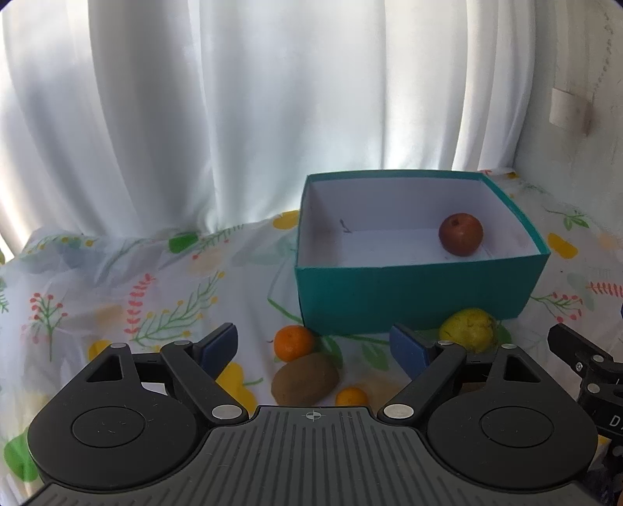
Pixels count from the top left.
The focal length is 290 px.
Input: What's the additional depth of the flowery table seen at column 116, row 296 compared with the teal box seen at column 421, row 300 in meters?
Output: approximately 0.110 meters
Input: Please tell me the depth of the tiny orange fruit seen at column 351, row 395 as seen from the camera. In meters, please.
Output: approximately 0.243 meters
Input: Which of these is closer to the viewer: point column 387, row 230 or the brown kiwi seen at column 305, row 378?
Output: the brown kiwi seen at column 305, row 378
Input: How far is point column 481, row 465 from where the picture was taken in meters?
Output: approximately 0.038 meters
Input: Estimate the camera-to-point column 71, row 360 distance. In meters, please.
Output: approximately 0.262 meters
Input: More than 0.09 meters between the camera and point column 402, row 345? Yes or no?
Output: yes
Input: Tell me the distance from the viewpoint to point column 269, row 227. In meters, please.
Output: approximately 0.507 meters
